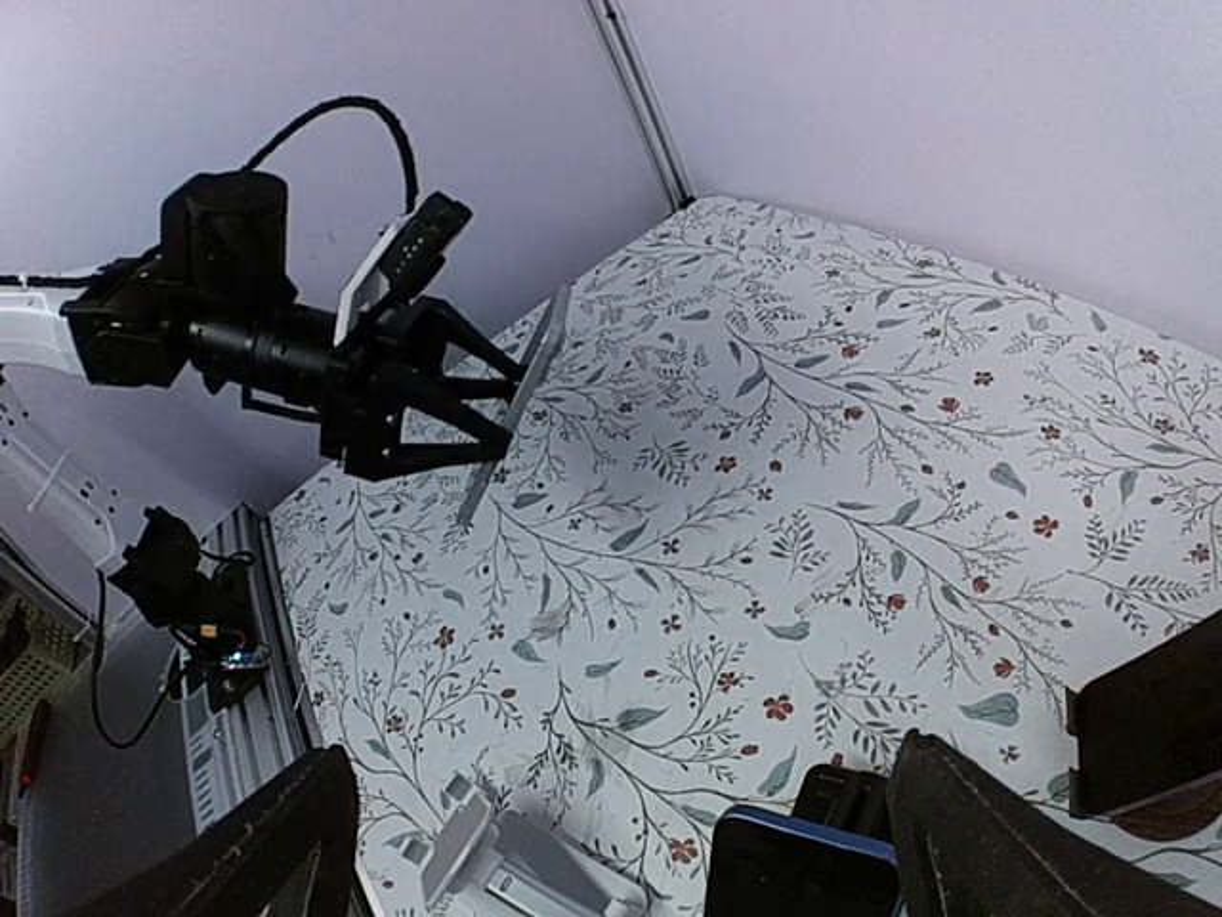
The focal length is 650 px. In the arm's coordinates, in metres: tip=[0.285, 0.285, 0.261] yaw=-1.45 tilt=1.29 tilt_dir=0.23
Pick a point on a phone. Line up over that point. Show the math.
Phone: pixel (778, 864)
Where the gripper would land: (773, 896)
Gap right in the picture ~ 0.004 m
Gap up in the picture ~ 0.010 m
Picture right, in the arm's axes = (cos(yaw), sin(yaw)) = (cos(-1.45), sin(-1.45)) = (0.121, -0.993)
Picture up, in the arm's axes = (-sin(yaw), cos(yaw)) = (0.993, 0.121)
Move = gap right * picture right + gap up * picture up = 0.004 * (0.121, -0.993) + 0.010 * (0.993, 0.121) = (0.010, -0.003) m
Target = tip + move = (0.285, 0.285) + (0.010, -0.003) = (0.295, 0.282) m
Distance to move = sqrt(0.010**2 + (-0.003)**2) = 0.010 m
Lined up to begin with (within 0.02 m)? 0.010 < 0.02, so yes
